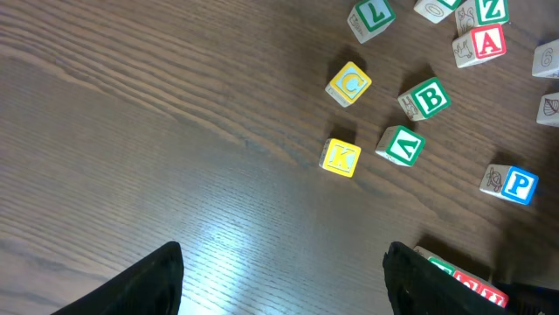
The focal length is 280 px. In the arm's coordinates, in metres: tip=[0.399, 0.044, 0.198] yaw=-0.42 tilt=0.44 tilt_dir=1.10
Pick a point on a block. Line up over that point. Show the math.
Block: pixel (341, 152)
Spot straight below the gripper: (275, 186)
Gap right in the picture: about 0.062 m
Gap up in the picture: about 0.036 m
Picture right, in the arm's axes = (cos(yaw), sin(yaw)) = (cos(-0.42), sin(-0.42)) = (0.913, -0.408)
Picture up, in the arm's axes = (-sin(yaw), cos(yaw)) = (0.408, 0.913)
Move = gap right * picture right + gap up * picture up = 0.062 * (0.913, -0.408) + 0.036 * (0.408, 0.913) = (0.071, 0.008) m
Target = tip + move = (0.399, 0.044) + (0.071, 0.008) = (0.470, 0.052) m
Distance to move = sqrt(0.071^2 + 0.008^2) = 0.071 m
Already lined up (within 0.02 m)? 0.071 >= 0.02, so no
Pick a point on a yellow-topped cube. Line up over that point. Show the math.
Yellow-topped cube: pixel (350, 83)
Spot straight below the gripper: (275, 186)
Gap right in the picture: about 0.070 m
Gap up in the picture: about 0.101 m
Picture right, in the arm's axes = (cos(yaw), sin(yaw)) = (cos(-0.42), sin(-0.42)) = (0.913, -0.408)
Picture up, in the arm's axes = (-sin(yaw), cos(yaw)) = (0.408, 0.913)
Move = gap right * picture right + gap up * picture up = 0.070 * (0.913, -0.408) + 0.101 * (0.408, 0.913) = (0.105, 0.064) m
Target = tip + move = (0.399, 0.044) + (0.105, 0.064) = (0.504, 0.108) m
Distance to move = sqrt(0.105^2 + 0.064^2) = 0.123 m
Already lined up (within 0.02 m)? 0.123 >= 0.02, so no
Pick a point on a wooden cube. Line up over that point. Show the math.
Wooden cube: pixel (400, 144)
Spot straight below the gripper: (275, 186)
Gap right in the picture: about 0.118 m
Gap up in the picture: about 0.044 m
Picture right, in the arm's axes = (cos(yaw), sin(yaw)) = (cos(-0.42), sin(-0.42)) = (0.913, -0.408)
Picture up, in the arm's axes = (-sin(yaw), cos(yaw)) = (0.408, 0.913)
Move = gap right * picture right + gap up * picture up = 0.118 * (0.913, -0.408) + 0.044 * (0.408, 0.913) = (0.126, -0.008) m
Target = tip + move = (0.399, 0.044) + (0.126, -0.008) = (0.525, 0.036) m
Distance to move = sqrt(0.126^2 + (-0.008)^2) = 0.126 m
Already lined up (within 0.02 m)? 0.126 >= 0.02, so no
